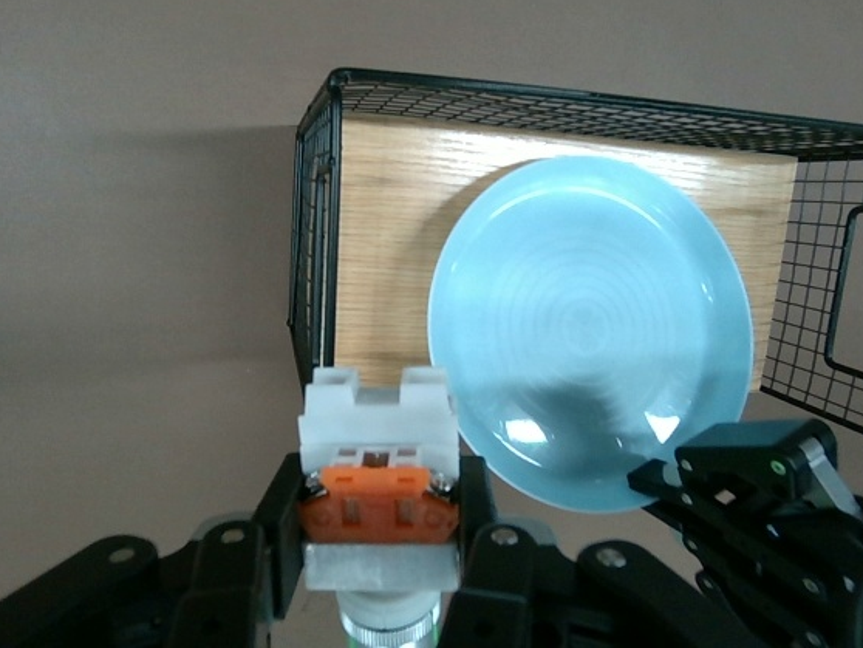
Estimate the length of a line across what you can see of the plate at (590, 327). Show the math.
Actual size ~ 18.3 cm
Edge pixels: (468, 442), (703, 216)
Apparent size = sqrt((703 - 468)**2 + (442 - 216)**2) = 326 px
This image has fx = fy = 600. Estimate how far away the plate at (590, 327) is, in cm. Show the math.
Distance from the camera = focal length * actual size / apparent size = 600 * 18.3 / 326 = 33.7 cm
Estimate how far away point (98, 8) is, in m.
0.404
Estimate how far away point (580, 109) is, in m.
0.250
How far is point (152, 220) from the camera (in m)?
0.435
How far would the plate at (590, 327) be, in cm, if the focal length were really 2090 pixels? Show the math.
Distance from the camera = focal length * actual size / apparent size = 2090 * 18.3 / 326 = 117.3 cm
